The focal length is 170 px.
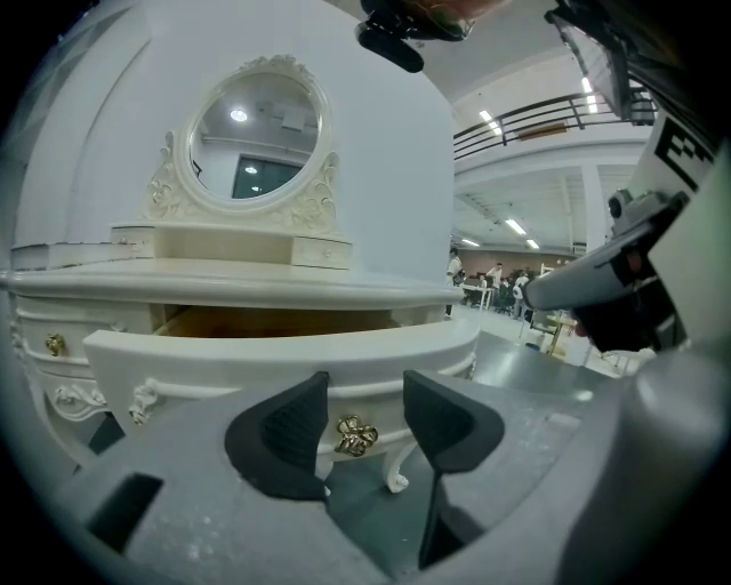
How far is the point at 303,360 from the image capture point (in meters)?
0.099

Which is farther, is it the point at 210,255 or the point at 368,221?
the point at 368,221

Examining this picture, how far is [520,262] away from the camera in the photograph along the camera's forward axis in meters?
4.469

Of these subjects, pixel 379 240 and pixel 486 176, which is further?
pixel 486 176

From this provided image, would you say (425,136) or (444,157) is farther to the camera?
(444,157)

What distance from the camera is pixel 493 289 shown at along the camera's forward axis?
15.479 ft

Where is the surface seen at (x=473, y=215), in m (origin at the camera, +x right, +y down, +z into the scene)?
(2.809, -1.922, 3.860)

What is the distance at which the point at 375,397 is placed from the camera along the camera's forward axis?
0.344ft

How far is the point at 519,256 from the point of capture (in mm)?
4529

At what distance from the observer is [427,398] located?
0.236 feet

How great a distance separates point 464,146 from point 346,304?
418.2cm

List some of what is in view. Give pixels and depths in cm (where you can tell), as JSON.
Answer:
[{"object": "oval mirror", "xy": [254, 137]}, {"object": "small gold knob", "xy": [54, 343]}, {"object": "gold handle", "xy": [356, 435], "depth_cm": 9.9}]

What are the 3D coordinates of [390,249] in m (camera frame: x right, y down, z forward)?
(0.108, -0.175, 0.745)

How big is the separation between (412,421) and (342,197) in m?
0.678

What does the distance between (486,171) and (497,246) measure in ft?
12.981

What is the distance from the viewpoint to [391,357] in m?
0.111

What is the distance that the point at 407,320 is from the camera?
322 mm

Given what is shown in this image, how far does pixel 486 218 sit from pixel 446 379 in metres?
5.104
